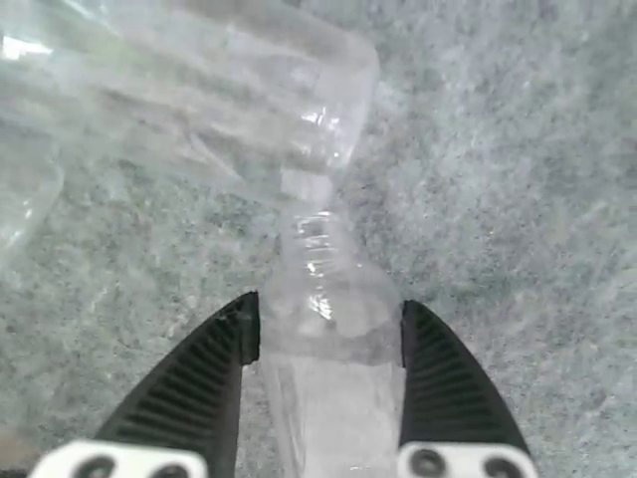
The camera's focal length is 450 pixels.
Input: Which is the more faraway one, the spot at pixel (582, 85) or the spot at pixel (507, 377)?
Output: the spot at pixel (507, 377)
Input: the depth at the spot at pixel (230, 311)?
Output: 122 mm
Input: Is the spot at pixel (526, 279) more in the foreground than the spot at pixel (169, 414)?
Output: no
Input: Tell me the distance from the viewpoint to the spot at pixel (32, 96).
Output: 119 mm
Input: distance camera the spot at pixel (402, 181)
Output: 136 mm
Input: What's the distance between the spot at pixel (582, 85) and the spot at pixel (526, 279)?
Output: 62 mm
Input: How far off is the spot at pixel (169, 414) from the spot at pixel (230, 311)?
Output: 39 mm
